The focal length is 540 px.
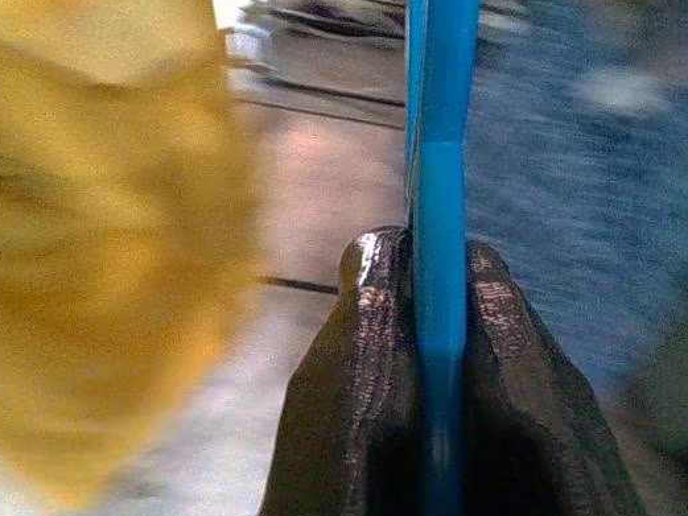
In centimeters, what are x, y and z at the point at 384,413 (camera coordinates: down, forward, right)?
(1.7, 5.8, 0.4)

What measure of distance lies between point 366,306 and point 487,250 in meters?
0.027

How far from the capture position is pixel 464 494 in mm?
68

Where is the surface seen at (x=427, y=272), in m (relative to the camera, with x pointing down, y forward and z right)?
(0.002, 0.070, 0.011)

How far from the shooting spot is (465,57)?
0.071 meters

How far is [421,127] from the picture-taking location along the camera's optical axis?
7.7 centimetres

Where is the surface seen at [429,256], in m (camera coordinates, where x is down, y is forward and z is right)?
(0.000, 0.070, 0.011)

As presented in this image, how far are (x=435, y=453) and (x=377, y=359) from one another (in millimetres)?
15

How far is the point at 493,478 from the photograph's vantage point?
0.062 meters

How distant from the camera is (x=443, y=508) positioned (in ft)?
0.221

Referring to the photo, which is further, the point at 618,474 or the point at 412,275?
the point at 412,275

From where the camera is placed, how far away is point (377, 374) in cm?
6.1

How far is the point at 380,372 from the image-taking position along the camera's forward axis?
0.061 meters

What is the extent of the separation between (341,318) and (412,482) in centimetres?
2.1

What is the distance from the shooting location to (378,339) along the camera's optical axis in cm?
6.5

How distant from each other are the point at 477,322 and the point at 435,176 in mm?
21

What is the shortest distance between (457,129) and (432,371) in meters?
0.034

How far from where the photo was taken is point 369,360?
0.062 m
